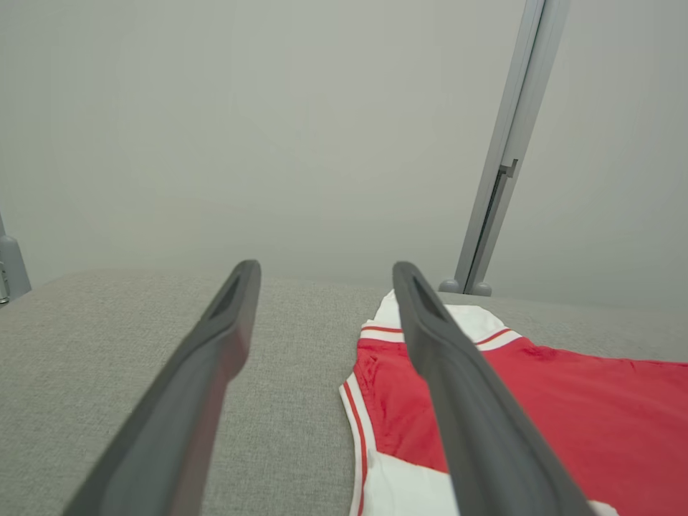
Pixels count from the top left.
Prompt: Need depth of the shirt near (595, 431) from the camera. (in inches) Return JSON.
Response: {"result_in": 10.3}

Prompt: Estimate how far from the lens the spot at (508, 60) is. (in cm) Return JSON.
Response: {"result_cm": 58.6}

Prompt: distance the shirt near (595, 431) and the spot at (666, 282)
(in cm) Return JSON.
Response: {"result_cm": 72.4}

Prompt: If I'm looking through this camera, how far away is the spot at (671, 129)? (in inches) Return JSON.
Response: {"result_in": 24.5}

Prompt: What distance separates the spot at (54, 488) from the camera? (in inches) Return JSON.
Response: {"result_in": 7.6}

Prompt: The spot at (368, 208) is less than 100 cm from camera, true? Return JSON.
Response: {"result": true}

